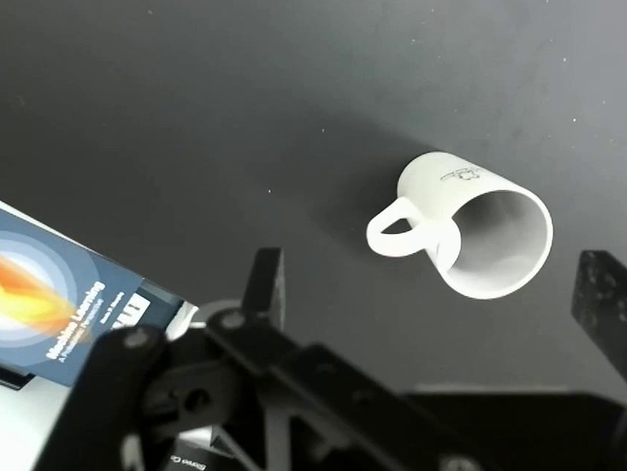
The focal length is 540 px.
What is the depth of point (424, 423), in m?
0.077
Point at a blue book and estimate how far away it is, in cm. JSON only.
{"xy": [2, 293], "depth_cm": 69.9}
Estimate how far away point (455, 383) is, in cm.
57.2
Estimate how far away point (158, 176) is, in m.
0.448
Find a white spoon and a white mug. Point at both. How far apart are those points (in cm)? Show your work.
White spoon: pixel (451, 243), depth: about 36.9 cm
White mug: pixel (494, 230), depth: about 44.6 cm
Offset across the image: about 5.3 cm
Depth offset = 44.6 - 36.9 = 7.7 cm
Distance = sqrt(offset across the image^2 + depth offset^2) = sqrt(5.3^2 + 7.7^2) = 9.3 cm
